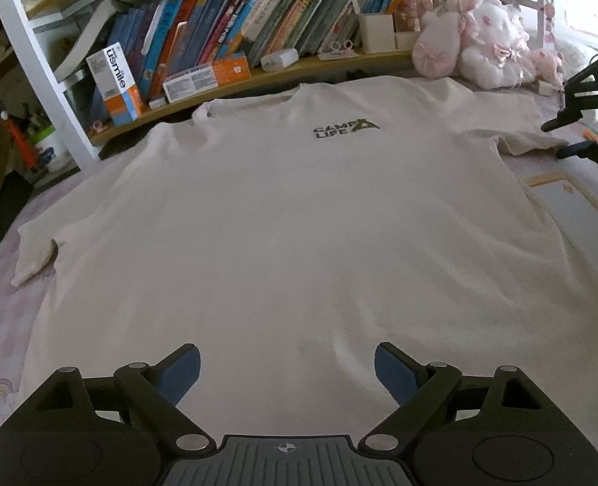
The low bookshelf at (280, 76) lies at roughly 18.6 inches from the camera.
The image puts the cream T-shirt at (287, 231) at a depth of 10.3 inches.
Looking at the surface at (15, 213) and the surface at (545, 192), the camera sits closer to the surface at (545, 192).
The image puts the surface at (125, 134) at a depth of 20.4 inches.
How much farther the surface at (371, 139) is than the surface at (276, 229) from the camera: 2.9 inches.
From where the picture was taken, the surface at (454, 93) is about 15.4 inches away.
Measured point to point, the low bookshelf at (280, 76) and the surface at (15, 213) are 22.0 inches apart.
